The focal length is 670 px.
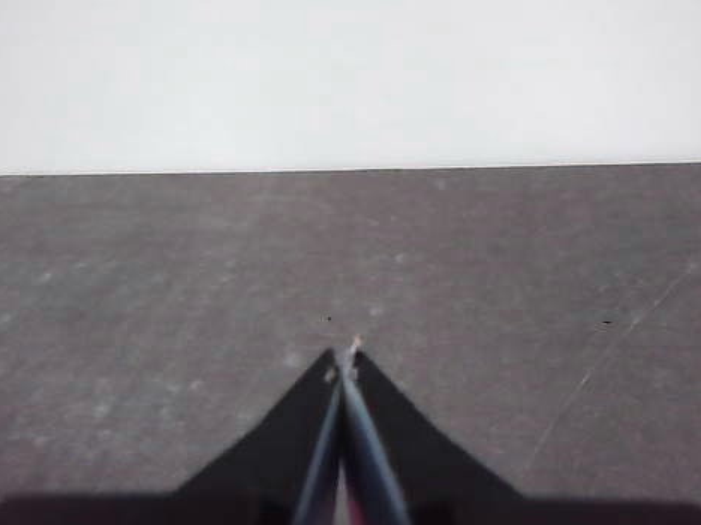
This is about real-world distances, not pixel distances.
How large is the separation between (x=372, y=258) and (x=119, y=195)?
1.118 feet

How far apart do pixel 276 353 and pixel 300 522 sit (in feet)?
1.535

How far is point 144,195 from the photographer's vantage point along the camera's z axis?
0.796 m

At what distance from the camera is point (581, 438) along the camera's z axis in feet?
1.482

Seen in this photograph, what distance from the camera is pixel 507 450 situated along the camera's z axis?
0.448 m

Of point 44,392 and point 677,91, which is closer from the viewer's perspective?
point 44,392

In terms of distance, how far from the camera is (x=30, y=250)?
0.705 metres

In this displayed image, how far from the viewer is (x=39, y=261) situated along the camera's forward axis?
0.686 m

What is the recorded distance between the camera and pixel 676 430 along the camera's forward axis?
0.453 m

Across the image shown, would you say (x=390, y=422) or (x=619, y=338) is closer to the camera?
(x=390, y=422)

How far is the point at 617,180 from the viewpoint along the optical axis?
74.1 centimetres

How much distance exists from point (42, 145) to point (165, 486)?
1.838 feet

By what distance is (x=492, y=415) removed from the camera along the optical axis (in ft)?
1.559

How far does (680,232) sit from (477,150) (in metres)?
0.243

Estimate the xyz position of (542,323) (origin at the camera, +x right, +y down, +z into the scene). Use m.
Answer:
(0.155, 0.049, 0.550)

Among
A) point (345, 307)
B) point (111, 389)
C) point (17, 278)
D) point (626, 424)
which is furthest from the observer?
point (17, 278)

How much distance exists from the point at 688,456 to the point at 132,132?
2.220ft

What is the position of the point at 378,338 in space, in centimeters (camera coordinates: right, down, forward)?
(2.2, 6.2, 55.0)

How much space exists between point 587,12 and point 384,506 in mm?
714

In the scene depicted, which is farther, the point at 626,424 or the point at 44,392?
the point at 44,392

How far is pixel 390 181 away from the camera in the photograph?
2.564 ft

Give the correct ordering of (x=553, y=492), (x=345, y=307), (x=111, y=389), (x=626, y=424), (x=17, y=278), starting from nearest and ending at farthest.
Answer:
1. (x=553, y=492)
2. (x=626, y=424)
3. (x=111, y=389)
4. (x=345, y=307)
5. (x=17, y=278)

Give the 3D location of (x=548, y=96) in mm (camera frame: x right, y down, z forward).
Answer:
(221, -185, 749)
